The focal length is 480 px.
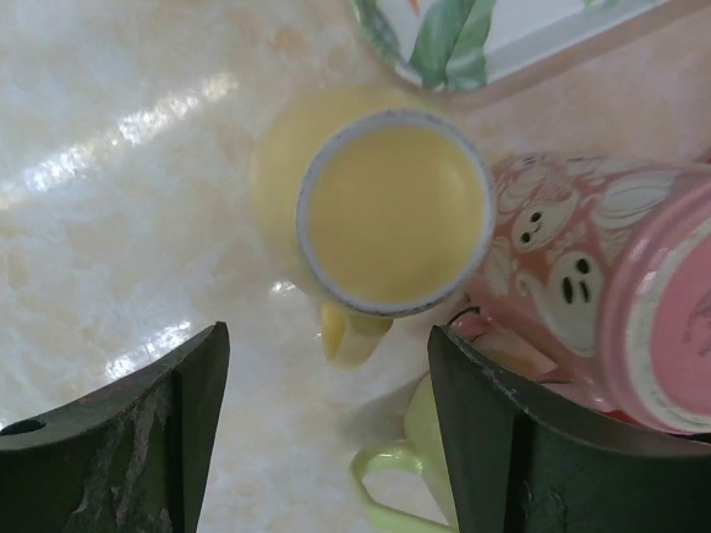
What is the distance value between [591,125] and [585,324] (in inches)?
5.49

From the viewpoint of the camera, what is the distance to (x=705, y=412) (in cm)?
15.0

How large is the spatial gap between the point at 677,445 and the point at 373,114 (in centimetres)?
9.2

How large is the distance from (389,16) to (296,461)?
0.225 metres

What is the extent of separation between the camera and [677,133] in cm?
25.5

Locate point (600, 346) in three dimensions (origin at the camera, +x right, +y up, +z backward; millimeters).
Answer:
(73, -24, -144)

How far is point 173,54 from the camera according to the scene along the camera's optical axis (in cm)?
19.7

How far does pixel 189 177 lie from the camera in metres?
0.210

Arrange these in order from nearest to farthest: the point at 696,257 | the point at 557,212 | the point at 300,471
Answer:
the point at 696,257 → the point at 557,212 → the point at 300,471

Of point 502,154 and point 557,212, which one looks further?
point 502,154

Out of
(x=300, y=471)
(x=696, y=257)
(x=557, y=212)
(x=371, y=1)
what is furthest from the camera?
(x=300, y=471)

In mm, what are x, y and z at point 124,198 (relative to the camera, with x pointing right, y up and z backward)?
(-101, 30, -207)

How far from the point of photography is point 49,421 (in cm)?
7.5

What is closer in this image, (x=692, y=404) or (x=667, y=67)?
(x=692, y=404)

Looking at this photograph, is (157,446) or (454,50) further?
(454,50)

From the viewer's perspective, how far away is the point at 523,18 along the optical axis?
8.59 inches

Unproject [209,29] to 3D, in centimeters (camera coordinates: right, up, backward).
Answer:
(-6.1, 9.8, -19.7)

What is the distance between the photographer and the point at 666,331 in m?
0.139

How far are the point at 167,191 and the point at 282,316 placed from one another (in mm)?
79

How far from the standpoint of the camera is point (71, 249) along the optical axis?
0.680 feet

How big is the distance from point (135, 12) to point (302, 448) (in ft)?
0.722

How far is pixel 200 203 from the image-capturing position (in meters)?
0.214

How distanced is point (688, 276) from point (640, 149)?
14.5cm
